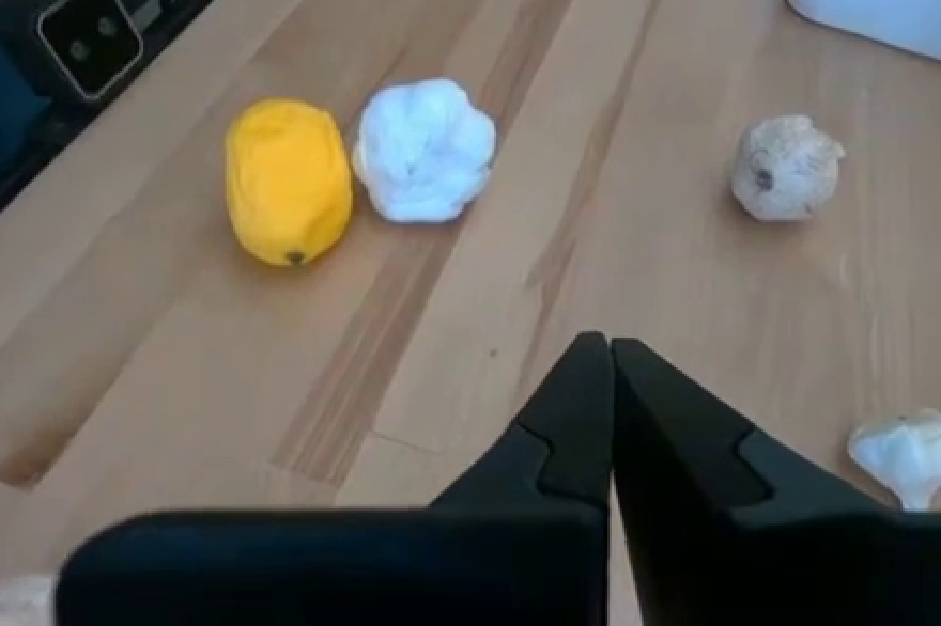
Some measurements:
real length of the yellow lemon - 0.062 metres
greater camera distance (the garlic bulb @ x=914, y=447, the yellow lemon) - the yellow lemon
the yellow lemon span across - 0.044 metres
